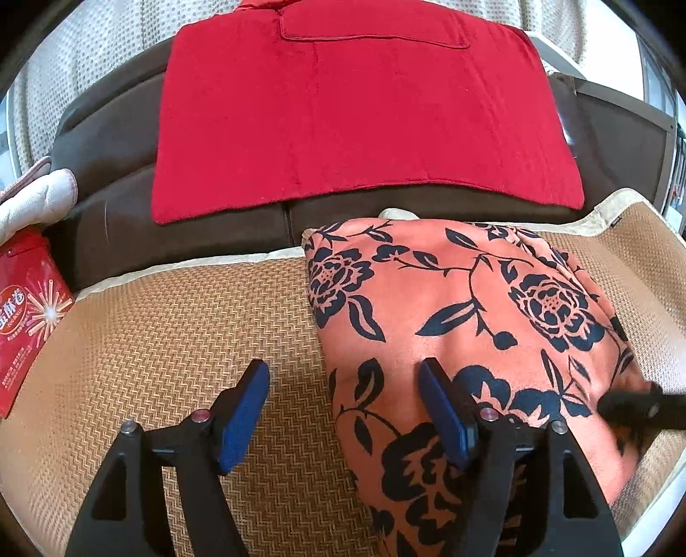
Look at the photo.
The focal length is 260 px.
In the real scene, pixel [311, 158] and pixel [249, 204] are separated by 117 mm, point to point.
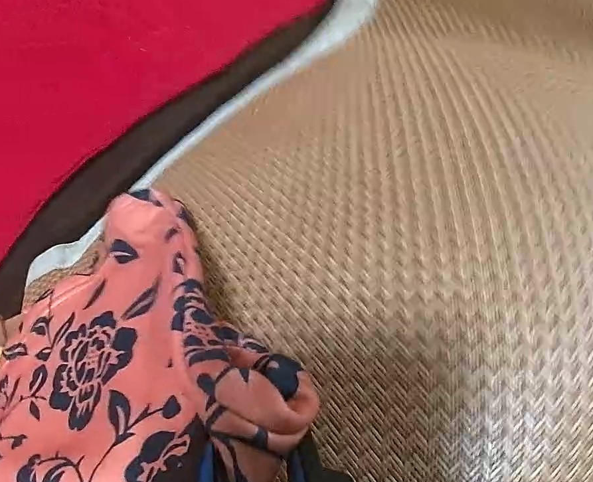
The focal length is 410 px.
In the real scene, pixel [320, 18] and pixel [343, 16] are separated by 30 mm, point to point.
